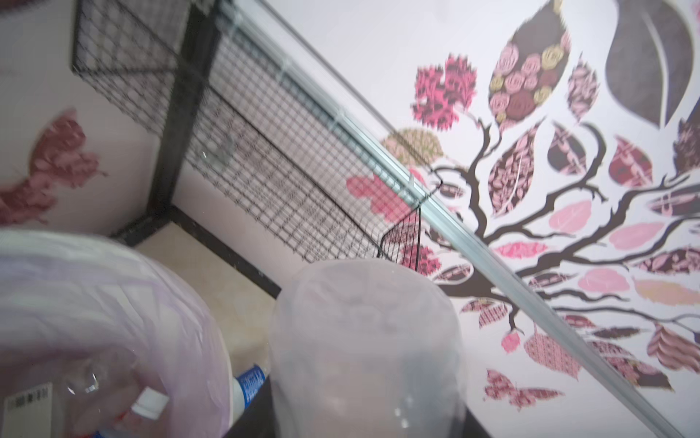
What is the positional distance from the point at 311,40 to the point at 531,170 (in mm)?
344

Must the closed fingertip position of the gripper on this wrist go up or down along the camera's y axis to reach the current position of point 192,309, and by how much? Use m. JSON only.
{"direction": "down", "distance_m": 0.029}

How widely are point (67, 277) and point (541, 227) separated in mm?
565

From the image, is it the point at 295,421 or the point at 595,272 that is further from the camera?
the point at 595,272

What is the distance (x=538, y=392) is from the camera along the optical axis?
0.602 metres

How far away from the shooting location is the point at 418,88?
1.067 feet

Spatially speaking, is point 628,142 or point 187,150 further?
point 187,150

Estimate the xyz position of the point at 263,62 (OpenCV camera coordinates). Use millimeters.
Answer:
(-122, -183, 327)

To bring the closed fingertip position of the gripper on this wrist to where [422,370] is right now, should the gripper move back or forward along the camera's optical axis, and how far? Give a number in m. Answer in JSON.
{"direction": "back", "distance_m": 0.024}

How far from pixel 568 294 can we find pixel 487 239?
0.584ft

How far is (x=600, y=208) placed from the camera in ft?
1.126

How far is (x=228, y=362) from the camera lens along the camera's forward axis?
204 millimetres

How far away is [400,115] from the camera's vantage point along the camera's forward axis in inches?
13.70

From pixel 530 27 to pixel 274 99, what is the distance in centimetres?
33.4

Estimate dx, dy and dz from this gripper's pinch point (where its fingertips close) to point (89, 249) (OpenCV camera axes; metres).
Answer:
(-0.210, -0.020, 0.100)

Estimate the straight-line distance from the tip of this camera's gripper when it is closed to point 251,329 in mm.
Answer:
504

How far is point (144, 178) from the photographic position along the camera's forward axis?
0.469 m

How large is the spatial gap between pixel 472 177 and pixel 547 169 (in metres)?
0.094

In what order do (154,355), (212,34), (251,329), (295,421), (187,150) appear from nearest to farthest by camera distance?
(295,421) → (154,355) → (212,34) → (187,150) → (251,329)

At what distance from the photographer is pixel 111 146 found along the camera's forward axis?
35.8 centimetres

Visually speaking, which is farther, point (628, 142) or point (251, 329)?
point (251, 329)

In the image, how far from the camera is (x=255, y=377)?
42.0 cm

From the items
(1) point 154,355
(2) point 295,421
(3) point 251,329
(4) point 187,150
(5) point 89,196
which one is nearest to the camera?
(2) point 295,421

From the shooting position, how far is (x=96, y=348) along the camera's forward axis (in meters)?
0.297

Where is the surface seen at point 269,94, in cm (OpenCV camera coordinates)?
(-12.8, -16.1, 37.1)

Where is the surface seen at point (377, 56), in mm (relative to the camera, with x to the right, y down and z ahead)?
(30, -184, 317)

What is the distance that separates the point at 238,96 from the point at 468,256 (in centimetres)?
44.7
